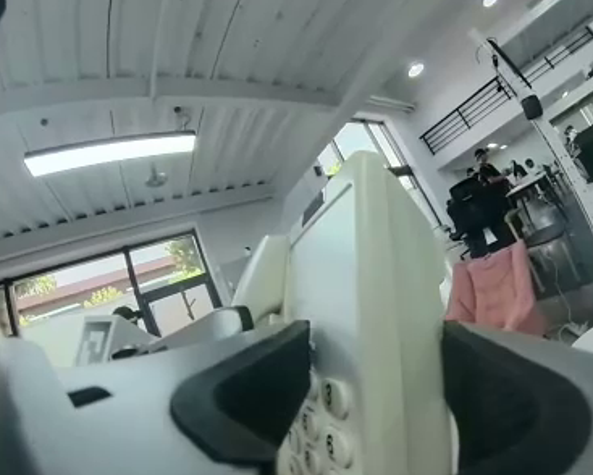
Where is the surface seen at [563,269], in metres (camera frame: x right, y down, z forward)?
(2.184, 0.369, 1.270)

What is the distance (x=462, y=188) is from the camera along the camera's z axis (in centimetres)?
186.5

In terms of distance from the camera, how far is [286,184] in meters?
3.564

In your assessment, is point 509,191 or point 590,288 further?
point 509,191

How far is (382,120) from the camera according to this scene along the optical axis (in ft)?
21.449

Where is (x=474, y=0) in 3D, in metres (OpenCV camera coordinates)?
(4.128, -6.148, 3.327)

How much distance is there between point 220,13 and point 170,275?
3.061 meters

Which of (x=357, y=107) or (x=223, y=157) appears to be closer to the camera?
(x=357, y=107)

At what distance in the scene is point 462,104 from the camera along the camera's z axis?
17.351 ft

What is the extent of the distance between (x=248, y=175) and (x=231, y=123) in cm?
117.0

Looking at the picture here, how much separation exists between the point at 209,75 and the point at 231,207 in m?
2.166

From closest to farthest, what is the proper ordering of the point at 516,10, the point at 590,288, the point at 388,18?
the point at 590,288 < the point at 388,18 < the point at 516,10

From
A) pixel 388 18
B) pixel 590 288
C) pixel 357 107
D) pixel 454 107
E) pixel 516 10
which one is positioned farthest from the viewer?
pixel 454 107

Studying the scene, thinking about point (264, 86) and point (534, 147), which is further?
point (534, 147)

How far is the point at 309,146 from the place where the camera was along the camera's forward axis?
2.801 m

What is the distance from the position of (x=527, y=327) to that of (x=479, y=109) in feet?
23.105

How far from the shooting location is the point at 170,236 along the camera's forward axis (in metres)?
3.454

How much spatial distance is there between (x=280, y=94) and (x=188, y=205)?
6.650ft

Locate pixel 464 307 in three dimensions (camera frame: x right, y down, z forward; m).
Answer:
(1.179, 0.559, 1.473)

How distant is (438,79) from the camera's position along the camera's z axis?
553.0cm

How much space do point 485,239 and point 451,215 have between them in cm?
42.0

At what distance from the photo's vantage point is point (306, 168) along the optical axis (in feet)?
10.864

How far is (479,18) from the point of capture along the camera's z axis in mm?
3538
